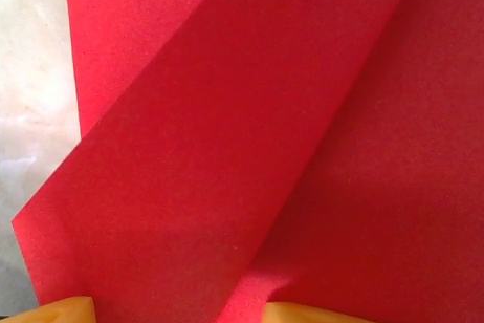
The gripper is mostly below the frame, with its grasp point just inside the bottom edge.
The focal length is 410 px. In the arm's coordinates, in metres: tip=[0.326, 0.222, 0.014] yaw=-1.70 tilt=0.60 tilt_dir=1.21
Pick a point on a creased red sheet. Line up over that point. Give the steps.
Creased red sheet: at (393, 231)
Going straight down, the gripper lands at: (185, 315)
Gap right in the picture ≈ 0.038 m
Gap up in the picture ≈ 0.030 m
Picture right, in the arm's axes = (cos(yaw), sin(yaw)) = (cos(-1.70), sin(-1.70)) = (-0.129, -0.992)
Picture up, in the arm's axes = (-sin(yaw), cos(yaw)) = (0.992, -0.129)
Move = gap right * picture right + gap up * picture up = 0.038 * (-0.129, -0.992) + 0.030 * (0.992, -0.129) = (0.025, -0.042) m
Goal = tip + move = (0.326, 0.222) + (0.025, -0.042) = (0.351, 0.180) m
Distance to move = sqrt(0.025^2 + (-0.042)^2) = 0.049 m
Lined up before moving (within 0.02 m)? 0.049 >= 0.02, so no
